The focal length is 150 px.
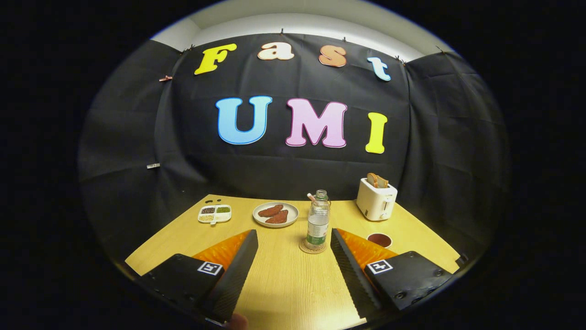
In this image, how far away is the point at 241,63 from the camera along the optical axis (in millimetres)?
681

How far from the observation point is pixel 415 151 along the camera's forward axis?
0.926 metres

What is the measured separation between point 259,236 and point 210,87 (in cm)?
98.9

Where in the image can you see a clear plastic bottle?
(317, 222)

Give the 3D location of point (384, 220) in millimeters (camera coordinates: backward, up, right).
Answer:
(-577, -263, 403)

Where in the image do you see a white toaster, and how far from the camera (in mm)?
(376, 199), 562 mm

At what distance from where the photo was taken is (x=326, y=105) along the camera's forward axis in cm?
81.8

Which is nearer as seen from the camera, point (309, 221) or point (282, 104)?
point (309, 221)

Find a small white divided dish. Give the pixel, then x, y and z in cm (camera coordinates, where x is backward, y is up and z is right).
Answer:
(214, 213), at (-56.8, -21.6, -36.7)

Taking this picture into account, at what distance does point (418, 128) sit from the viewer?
0.883m

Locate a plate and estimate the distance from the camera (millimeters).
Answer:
(275,214), 649 millimeters

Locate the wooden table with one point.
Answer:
(284, 284)

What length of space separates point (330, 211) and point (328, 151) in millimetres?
388

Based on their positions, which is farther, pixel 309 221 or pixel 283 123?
pixel 283 123

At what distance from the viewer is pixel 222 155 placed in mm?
780

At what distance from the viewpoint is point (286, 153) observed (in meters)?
0.828

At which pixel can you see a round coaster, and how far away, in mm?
(312,248), 417 mm

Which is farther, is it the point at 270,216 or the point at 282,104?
the point at 282,104

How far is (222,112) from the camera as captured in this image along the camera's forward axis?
0.731 meters

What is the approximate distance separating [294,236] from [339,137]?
671 mm

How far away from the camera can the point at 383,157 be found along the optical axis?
0.935 metres

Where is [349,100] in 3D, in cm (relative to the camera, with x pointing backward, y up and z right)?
(-83.5, 53.1, 33.7)

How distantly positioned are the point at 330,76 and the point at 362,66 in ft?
1.185
